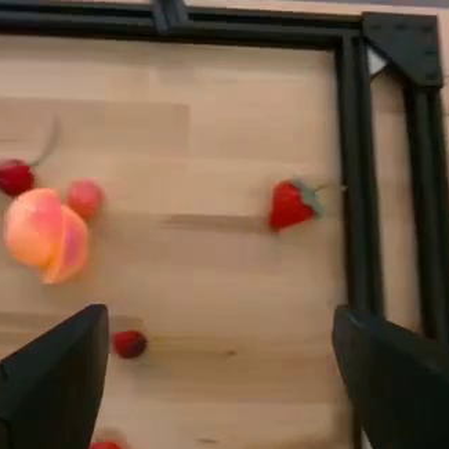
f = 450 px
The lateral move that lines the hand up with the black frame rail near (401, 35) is 15cm to the right.
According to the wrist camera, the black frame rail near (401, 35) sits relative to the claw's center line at 9cm up.
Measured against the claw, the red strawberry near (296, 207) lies right.
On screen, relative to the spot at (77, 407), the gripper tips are higher.
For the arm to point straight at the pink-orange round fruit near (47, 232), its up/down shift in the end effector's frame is 3cm down.
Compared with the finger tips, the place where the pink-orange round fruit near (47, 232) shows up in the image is higher.
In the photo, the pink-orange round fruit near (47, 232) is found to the left of the gripper.
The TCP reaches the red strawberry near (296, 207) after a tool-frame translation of 6cm to the right, 3cm down and 21cm forward.
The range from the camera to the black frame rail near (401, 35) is 34cm.
